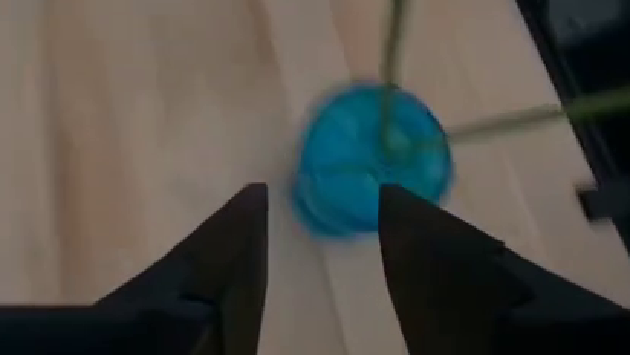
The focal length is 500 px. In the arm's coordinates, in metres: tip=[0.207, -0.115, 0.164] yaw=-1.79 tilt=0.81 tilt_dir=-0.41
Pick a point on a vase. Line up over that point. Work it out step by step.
Vase: pixel (372, 162)
Spot straight below the gripper: (237, 295)
Offset right in the image: about 0.044 m
Offset up in the image: about 0.045 m
Image right, in the arm's axes = (cos(yaw), sin(yaw)) = (cos(-1.79), sin(-1.79)) = (-0.217, -0.976)
Image up, in the arm's axes = (-sin(yaw), cos(yaw)) = (0.976, -0.217)
Move = offset right * image right + offset up * image up = 0.044 * (-0.217, -0.976) + 0.045 * (0.976, -0.217) = (0.034, -0.053) m
Goal = tip + move = (0.207, -0.115) + (0.034, -0.053) = (0.241, -0.168) m
Distance to move = sqrt(0.034^2 + (-0.053)^2) = 0.063 m
Lined up before the move (within 0.02 m)? 0.063 >= 0.02, so no
